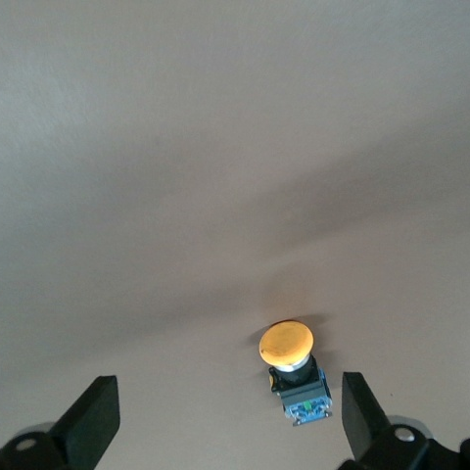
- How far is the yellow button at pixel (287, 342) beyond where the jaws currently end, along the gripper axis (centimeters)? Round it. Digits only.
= 10
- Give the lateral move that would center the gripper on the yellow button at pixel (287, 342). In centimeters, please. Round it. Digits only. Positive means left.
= -3
